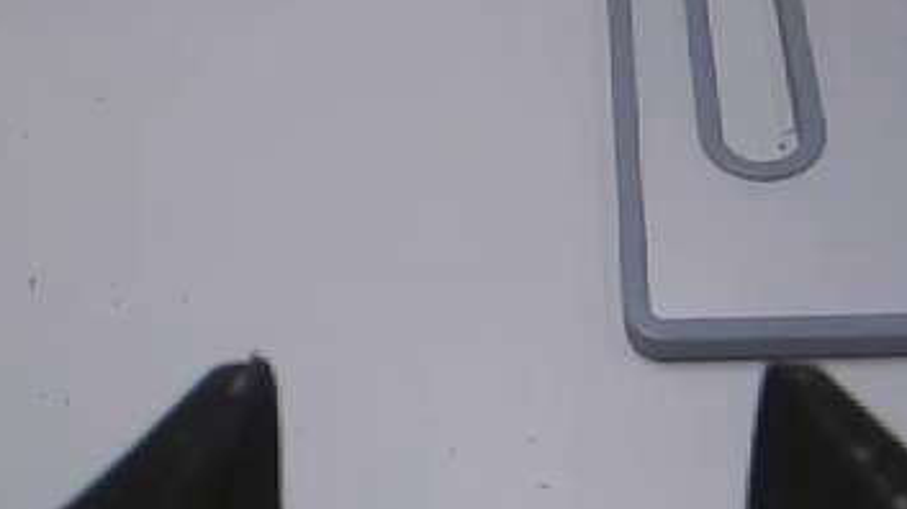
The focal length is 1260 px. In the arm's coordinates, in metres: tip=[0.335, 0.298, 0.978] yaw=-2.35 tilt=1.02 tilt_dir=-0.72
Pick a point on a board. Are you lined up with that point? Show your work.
Board: pixel (895, 314)
Spot straight below the gripper: below the picture
Gap right in the picture ≈ 0.096 m
Gap up in the picture ≈ 0.132 m
Picture right, in the arm's axes = (cos(yaw), sin(yaw)) = (cos(-2.35), sin(-2.35)) = (-0.703, -0.711)
Picture up, in the arm's axes = (-sin(yaw), cos(yaw)) = (0.711, -0.703)
Move = gap right × picture right + gap up × picture up = 0.096 × (-0.703, -0.711) + 0.132 × (0.711, -0.703) = (0.026, -0.161) m
New position = tip + move = (0.335, 0.298) + (0.026, -0.161) = (0.361, 0.137) m
Length of the move = √(0.026² + (-0.161)²) = 0.163 m
Lined up (within 0.02 m)? 0.163 ≥ 0.02, so no
